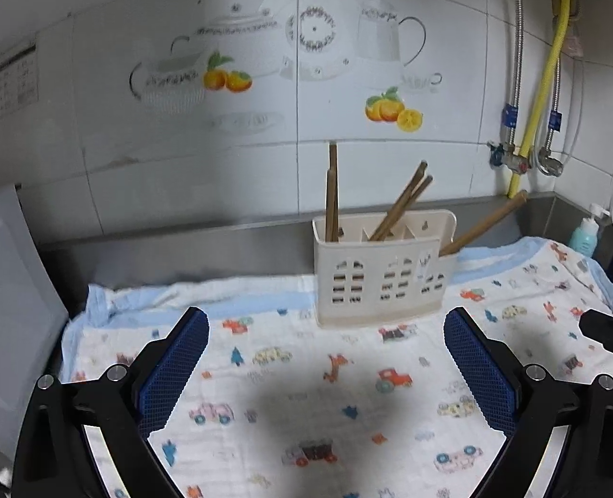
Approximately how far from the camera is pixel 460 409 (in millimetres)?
270

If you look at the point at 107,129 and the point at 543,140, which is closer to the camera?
the point at 107,129

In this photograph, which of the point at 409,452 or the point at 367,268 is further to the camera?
the point at 367,268

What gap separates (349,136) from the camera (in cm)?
40.2

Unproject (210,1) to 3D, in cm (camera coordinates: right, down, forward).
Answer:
(-13.2, -31.2, 26.1)

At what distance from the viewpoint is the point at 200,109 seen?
341 millimetres

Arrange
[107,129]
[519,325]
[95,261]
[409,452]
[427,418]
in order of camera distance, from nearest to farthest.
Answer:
[409,452], [427,418], [107,129], [519,325], [95,261]

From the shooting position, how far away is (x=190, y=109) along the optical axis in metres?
0.34

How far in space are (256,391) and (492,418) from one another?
297 millimetres

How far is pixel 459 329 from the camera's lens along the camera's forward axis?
3.69 inches

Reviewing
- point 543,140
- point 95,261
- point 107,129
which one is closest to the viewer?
point 107,129

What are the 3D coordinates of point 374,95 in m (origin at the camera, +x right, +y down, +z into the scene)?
(0.096, -0.220, 0.373)

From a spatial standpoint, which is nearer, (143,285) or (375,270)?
(375,270)

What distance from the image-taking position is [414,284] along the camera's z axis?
36.5 cm

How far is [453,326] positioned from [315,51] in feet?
1.22

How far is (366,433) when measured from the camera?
10.38 inches

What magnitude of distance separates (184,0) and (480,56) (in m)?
0.47

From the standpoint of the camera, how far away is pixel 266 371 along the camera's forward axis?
1.106ft

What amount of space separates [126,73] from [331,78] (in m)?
0.29

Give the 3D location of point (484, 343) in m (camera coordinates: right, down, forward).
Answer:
(0.057, 0.032, 0.079)

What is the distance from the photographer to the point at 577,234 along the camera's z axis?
1.419 ft

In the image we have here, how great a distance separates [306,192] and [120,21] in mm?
385

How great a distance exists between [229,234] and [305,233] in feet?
0.37
